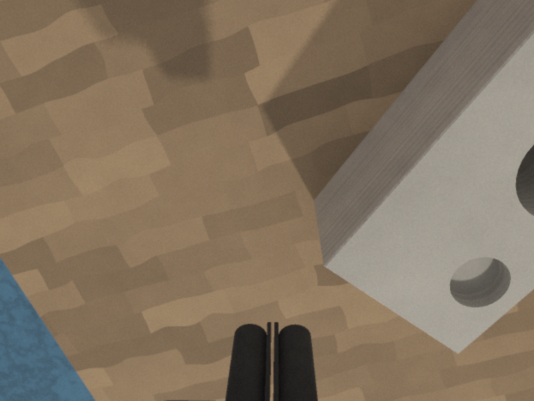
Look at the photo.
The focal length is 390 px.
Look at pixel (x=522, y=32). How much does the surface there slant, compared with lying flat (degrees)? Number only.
90
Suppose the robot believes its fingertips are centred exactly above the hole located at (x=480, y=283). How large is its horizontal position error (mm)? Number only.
72
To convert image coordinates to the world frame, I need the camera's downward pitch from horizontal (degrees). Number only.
68
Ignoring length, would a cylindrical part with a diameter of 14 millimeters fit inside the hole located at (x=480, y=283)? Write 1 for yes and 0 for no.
1
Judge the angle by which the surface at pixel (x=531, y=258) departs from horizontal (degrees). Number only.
0
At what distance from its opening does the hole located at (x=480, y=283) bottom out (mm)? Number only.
8
